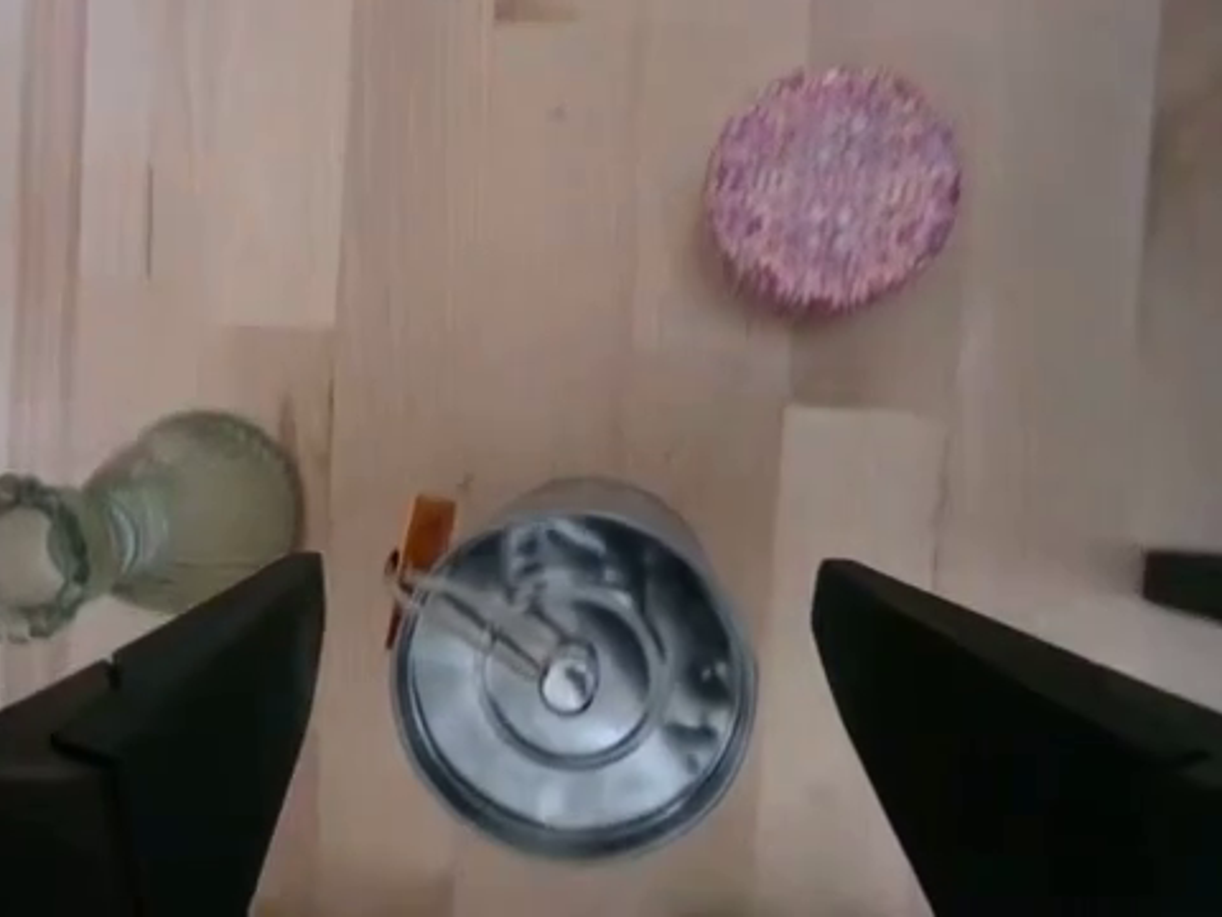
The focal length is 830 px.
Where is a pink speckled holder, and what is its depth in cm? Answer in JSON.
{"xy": [833, 189], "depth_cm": 20.7}
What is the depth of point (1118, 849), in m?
0.061
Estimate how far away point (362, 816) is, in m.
0.273
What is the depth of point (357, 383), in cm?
26.8
